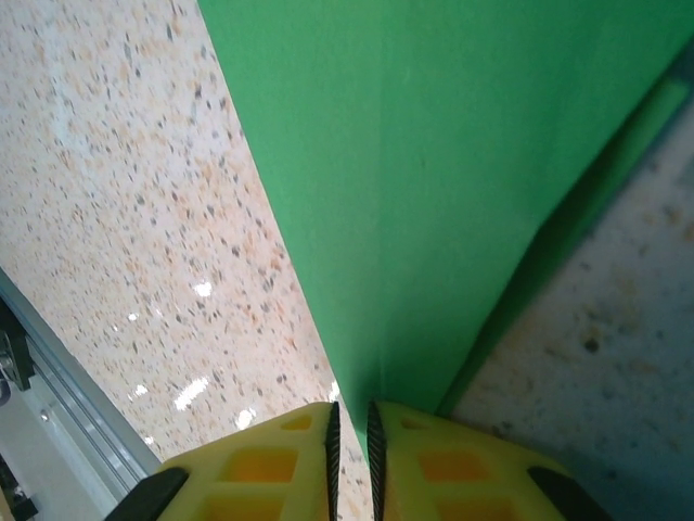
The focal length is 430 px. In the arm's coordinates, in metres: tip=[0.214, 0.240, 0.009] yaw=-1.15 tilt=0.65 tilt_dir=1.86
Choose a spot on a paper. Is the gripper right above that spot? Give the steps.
Paper: at (434, 162)
Spot straight below the gripper: (364, 413)
Gap right in the picture ≈ 0.013 m
Gap up in the picture ≈ 0.057 m
Picture right, in the arm's axes = (cos(yaw), sin(yaw)) = (cos(-1.15), sin(-1.15)) = (0.408, -0.913)
Picture up, in the arm's axes = (-sin(yaw), cos(yaw)) = (0.913, 0.408)
Move = gap right · picture right + gap up · picture up = 0.013 · (0.408, -0.913) + 0.057 · (0.913, 0.408) = (0.057, 0.011) m
Target = tip + move = (0.214, 0.240) + (0.057, 0.011) = (0.271, 0.251) m
Length of the move = √(0.057² + 0.011²) = 0.058 m
Lined up (within 0.02 m)? 0.058 ≥ 0.02, so no
